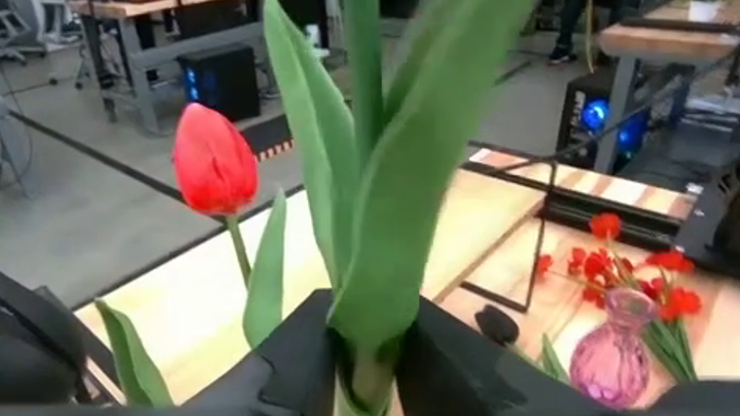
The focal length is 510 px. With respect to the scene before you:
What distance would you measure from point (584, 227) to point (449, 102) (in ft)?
2.305

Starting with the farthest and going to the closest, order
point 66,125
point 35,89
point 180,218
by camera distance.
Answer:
1. point 35,89
2. point 66,125
3. point 180,218

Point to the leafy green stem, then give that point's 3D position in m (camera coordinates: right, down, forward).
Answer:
(366,330), at (-0.001, 0.022, 0.090)

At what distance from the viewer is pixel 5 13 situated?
4.029 meters

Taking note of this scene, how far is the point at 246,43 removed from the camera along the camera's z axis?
3.578 m

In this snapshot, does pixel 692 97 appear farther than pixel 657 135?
Yes

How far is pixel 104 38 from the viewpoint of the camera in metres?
3.384

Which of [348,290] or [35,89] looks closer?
[348,290]

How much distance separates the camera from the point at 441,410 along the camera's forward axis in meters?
0.074

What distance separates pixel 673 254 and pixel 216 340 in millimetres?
529

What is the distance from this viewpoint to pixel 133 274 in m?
1.948

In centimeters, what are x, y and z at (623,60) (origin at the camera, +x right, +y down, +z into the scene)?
(85.3, -50.0, 180.8)

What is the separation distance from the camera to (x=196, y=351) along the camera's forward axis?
321 mm

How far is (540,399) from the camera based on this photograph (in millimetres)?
62

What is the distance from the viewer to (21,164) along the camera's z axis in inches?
103.82

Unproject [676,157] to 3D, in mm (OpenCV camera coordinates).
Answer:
(1353, -224, 2376)

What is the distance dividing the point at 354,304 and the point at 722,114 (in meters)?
3.206

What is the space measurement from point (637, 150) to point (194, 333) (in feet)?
8.294
